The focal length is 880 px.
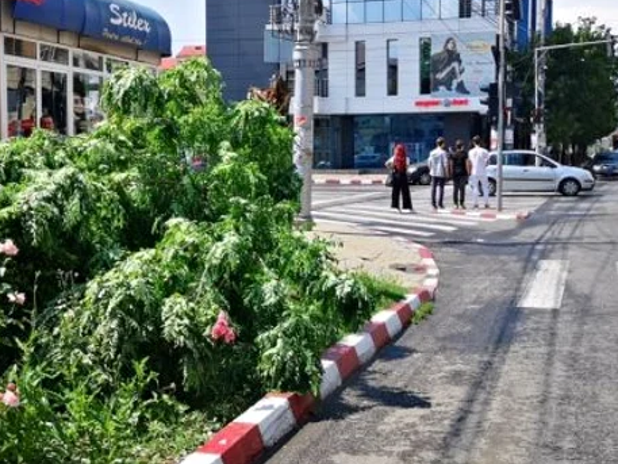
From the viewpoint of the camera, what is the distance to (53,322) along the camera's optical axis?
540 centimetres

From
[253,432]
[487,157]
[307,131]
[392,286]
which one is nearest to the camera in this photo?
[253,432]

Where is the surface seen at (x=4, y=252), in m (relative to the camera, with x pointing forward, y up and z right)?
(4.84, -0.11, -1.69)

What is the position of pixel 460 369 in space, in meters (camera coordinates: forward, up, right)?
(6.82, -1.05, 1.15)

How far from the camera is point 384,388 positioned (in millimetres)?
6321

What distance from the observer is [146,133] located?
22.2 ft

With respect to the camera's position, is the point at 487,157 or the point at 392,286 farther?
the point at 487,157

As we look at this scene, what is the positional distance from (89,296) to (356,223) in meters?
13.7

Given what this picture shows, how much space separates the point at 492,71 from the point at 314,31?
36.2 metres

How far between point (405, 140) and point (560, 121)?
29.0 ft

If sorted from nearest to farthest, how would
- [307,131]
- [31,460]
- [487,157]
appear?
[31,460], [307,131], [487,157]

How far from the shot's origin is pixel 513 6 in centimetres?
5515

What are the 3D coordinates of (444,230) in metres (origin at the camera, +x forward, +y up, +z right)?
(17.51, 0.03, 2.66)

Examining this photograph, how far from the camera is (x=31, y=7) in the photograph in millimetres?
11775

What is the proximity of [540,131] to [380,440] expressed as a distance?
140ft

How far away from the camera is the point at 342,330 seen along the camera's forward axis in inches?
283

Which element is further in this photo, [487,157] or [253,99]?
[487,157]

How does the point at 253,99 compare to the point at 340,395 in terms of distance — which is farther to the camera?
the point at 253,99

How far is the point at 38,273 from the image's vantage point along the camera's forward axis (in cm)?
550

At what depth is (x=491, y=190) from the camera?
3056cm

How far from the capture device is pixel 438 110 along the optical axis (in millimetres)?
49357

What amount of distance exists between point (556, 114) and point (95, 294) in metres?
48.7

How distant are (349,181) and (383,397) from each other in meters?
36.2
